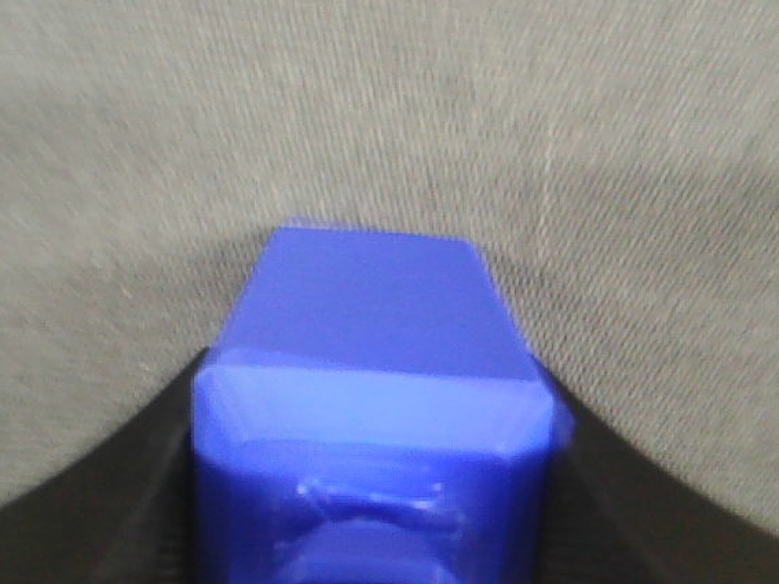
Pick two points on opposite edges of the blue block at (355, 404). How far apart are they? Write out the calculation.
Physical size ≈ 4.8 cm
Opposite edges: (193, 404), (564, 404)
Apparent size = 564 - 193 = 371 px
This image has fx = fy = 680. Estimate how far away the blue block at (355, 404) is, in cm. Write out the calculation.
Distance from the camera = focal length × physical size / apparent size = 680 × 4.8 / 371 = 8.8 cm
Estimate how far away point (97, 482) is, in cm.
7.9
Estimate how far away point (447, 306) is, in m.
0.112
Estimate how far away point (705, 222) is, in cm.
15.8
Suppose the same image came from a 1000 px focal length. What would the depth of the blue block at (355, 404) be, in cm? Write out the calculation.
Distance from the camera = focal length × physical size / apparent size = 1000 × 4.8 / 371 = 12.9 cm
